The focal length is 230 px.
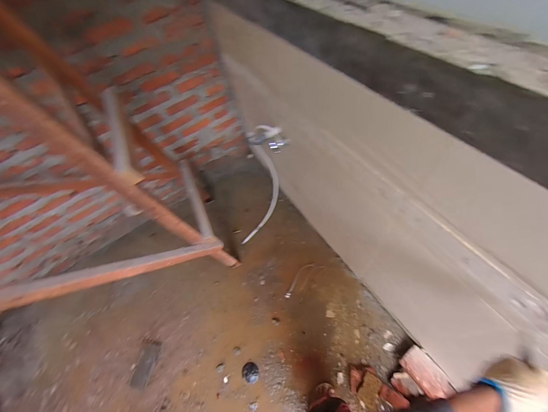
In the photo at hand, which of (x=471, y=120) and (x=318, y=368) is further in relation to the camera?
(x=318, y=368)

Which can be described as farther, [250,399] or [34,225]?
[34,225]

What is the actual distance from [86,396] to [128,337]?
0.873ft

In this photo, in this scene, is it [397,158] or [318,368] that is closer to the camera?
[397,158]

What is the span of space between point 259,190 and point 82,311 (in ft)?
4.246

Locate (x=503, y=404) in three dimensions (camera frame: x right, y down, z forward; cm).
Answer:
(29.1, 25.1, 29.7)

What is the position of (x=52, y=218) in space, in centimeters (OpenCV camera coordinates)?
(-117.9, 6.4, 124.4)

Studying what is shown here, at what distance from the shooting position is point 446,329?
2.550 feet

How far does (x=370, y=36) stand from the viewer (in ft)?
1.391

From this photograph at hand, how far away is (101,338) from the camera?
125.0 centimetres

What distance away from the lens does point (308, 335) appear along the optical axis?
1.158m

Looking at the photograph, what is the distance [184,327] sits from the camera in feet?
4.059

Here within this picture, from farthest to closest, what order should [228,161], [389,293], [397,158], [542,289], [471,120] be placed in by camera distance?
[228,161], [389,293], [397,158], [542,289], [471,120]

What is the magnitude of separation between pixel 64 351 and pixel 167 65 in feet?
5.114

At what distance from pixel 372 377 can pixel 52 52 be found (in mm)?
1634

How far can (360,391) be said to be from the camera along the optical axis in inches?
38.68

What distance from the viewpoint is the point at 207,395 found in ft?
3.524

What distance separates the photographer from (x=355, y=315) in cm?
117.9

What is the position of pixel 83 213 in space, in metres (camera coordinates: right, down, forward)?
(-1.096, 0.044, 1.342)

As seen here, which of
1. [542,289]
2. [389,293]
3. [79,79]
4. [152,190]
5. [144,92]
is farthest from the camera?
[152,190]

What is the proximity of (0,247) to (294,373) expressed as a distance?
155.1 cm

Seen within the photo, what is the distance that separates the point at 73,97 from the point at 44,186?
0.635m

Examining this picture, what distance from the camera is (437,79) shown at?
0.370 m
